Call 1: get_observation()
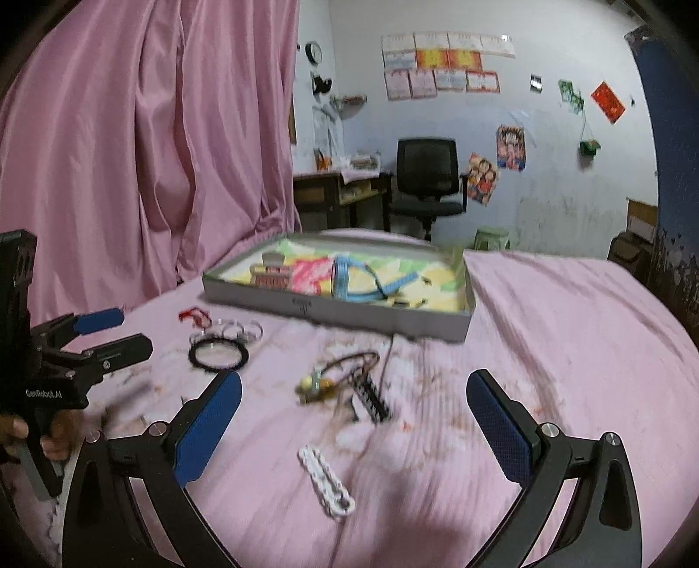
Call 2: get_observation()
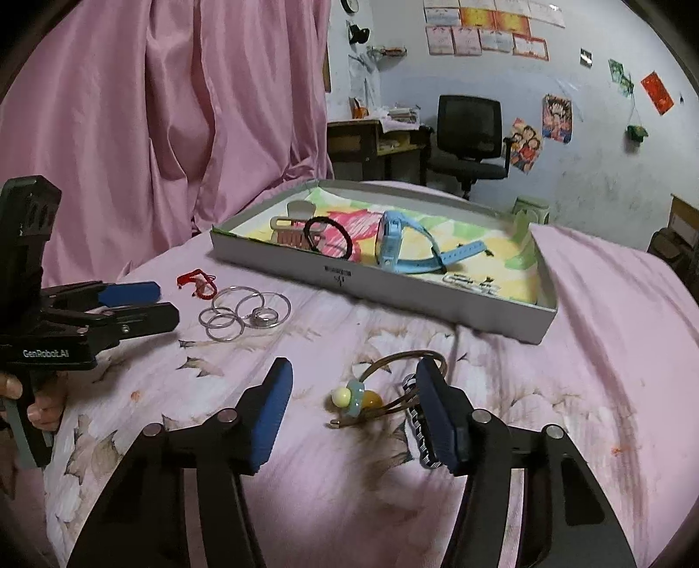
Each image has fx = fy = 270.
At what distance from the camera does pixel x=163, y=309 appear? 0.13 meters from the camera.
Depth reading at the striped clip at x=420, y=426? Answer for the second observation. About 0.13 meters.
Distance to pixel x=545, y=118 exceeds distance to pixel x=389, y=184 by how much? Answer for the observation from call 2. That's about 0.66 meters.
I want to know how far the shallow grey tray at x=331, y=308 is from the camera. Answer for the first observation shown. 0.28 meters, roughly.
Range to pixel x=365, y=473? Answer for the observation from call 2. 0.11 meters from the camera.
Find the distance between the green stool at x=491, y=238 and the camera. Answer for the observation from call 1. I'd say 1.72 meters.
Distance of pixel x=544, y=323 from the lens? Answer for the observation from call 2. 0.16 meters or so.
